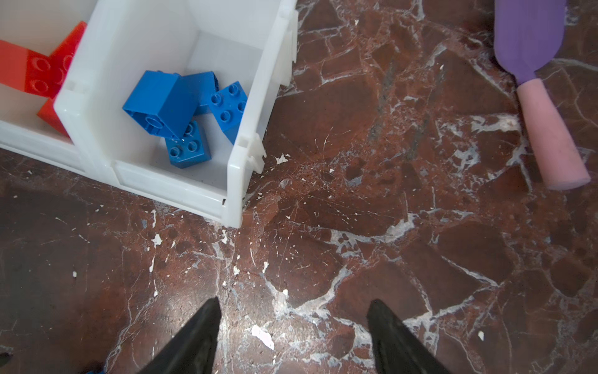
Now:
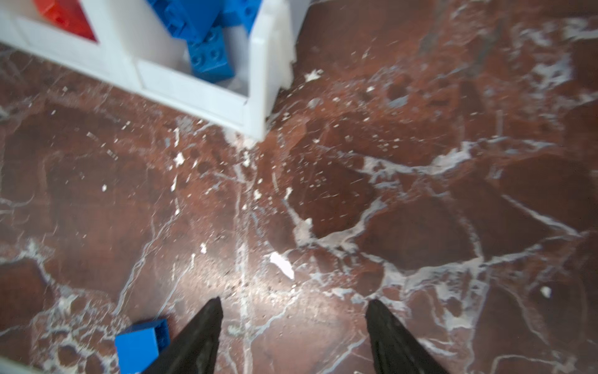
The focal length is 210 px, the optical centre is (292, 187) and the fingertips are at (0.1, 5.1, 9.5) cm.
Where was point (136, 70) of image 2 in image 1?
[115, 170]
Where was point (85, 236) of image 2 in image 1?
[51, 328]
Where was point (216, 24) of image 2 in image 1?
[193, 117]
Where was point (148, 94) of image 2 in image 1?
[126, 189]
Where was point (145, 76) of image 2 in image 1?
[124, 175]
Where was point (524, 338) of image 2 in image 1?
out of view
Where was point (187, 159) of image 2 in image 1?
[165, 239]
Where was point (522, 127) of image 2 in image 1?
[449, 200]
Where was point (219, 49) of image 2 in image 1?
[196, 141]
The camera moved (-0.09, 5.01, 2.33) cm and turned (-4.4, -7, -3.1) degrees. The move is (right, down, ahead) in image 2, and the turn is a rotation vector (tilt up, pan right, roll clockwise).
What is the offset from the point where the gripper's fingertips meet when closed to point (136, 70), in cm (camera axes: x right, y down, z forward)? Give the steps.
Match in image 1: (115, 170)
Lens distortion: small, but non-square pixels can throw off triangulation
Depth ~ 16.0 cm
Right of the camera ~ -11.9 cm
Down from the camera ~ -8.3 cm
Offset = (right, down, depth) - fingertips = (-11.9, -8.3, 16.0) - (0.1, 5.1, 9.5) = (-12.0, -13.4, 6.5) cm
Between the fingers? no
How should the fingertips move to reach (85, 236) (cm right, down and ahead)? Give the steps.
Match in image 1: (51, 328)
Lens distortion: small, but non-square pixels can throw off triangulation
Depth ~ 20.7 cm
Right of the camera ~ -20.4 cm
Down from the camera ~ 4.5 cm
Offset = (right, down, depth) - fingertips = (-20.4, 4.5, 20.7) - (0.1, 5.1, 9.5) = (-20.5, -0.6, 11.2) cm
Between the fingers? no
